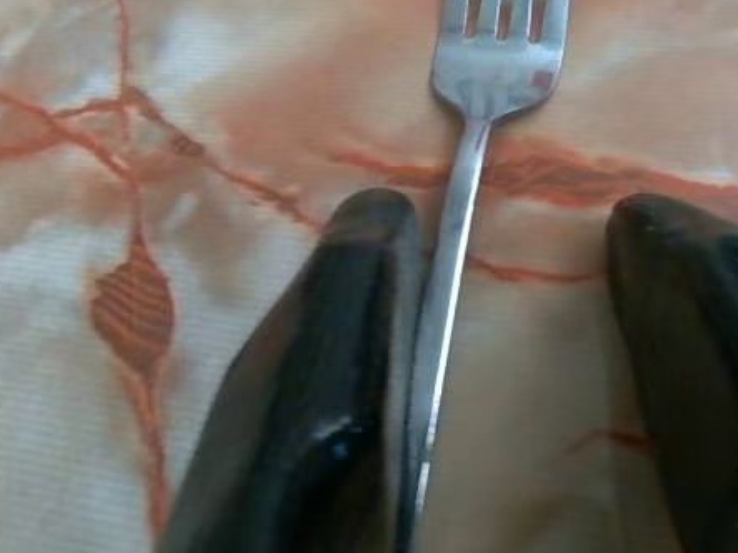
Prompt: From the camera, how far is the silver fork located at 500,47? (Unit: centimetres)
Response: 12.0 cm

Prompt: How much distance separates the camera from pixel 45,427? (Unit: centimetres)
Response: 10.6 cm

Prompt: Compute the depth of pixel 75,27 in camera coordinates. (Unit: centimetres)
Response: 14.8 cm

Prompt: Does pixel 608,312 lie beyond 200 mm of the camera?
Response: nope

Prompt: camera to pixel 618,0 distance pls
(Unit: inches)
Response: 4.8 in

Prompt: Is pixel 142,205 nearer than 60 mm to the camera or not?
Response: nope

